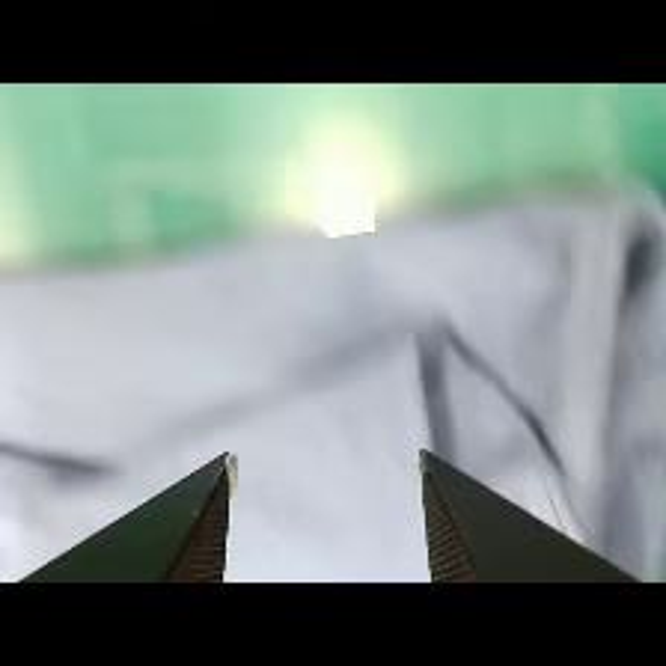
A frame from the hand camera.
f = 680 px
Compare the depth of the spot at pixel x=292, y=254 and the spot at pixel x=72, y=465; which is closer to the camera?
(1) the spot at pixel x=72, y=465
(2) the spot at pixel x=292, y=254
(2) the spot at pixel x=292, y=254
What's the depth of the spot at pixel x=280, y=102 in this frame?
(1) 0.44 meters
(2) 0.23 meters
(2) 0.23 meters
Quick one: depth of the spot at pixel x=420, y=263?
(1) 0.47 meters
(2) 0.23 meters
(2) 0.23 meters
